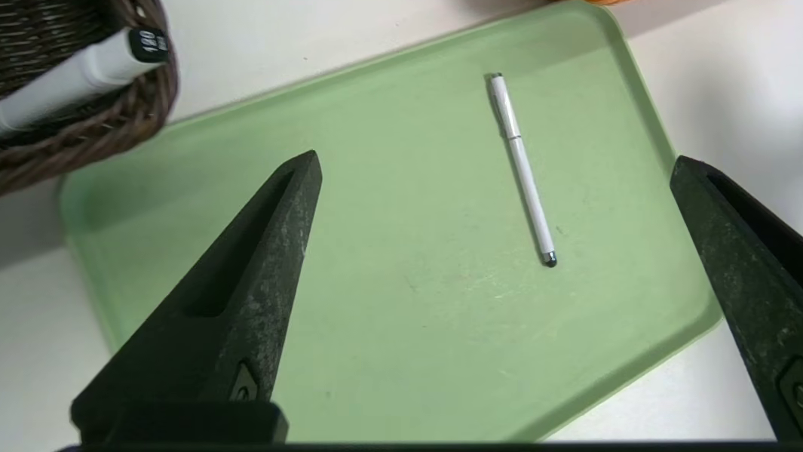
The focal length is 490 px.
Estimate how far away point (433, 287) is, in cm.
31.5
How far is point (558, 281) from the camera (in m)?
0.34
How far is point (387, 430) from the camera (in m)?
0.29
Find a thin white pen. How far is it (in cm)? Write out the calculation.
Position in the image: (522, 169)
Edges: (492, 74), (550, 266)
Size in pixels = √((550 − 492)² + (266 − 74)²) = 201 px
Physical size ≈ 13.9 cm
Depth = focal length × physical size ÷ size in pixels = 490 × 13.9 ÷ 201 = 33.9 cm
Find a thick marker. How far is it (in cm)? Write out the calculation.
Position in the image: (65, 86)
Edges: (63, 62), (84, 103)
Size in pixels = √((84 − 63)² + (103 − 62)²) = 46 px
Physical size ≈ 1.8 cm
Depth = focal length × physical size ÷ size in pixels = 490 × 1.8 ÷ 46 = 19.2 cm
